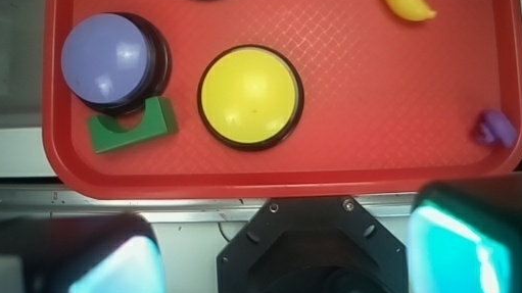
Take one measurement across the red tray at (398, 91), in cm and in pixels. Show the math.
Actual span ≈ 39.2 cm
Edges: (46, 31), (521, 27)
Apparent span = √((521 − 46)² + (31 − 27)²) = 475 px
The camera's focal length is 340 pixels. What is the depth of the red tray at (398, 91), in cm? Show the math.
Distance from the camera = focal length × actual span / apparent span = 340 × 39.2 / 475 = 28.1 cm
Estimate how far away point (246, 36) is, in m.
0.276
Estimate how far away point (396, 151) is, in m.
0.277
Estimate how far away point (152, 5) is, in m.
0.276
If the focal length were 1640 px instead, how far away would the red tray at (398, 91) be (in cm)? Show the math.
Distance from the camera = focal length × actual span / apparent span = 1640 × 39.2 / 475 = 135.3 cm
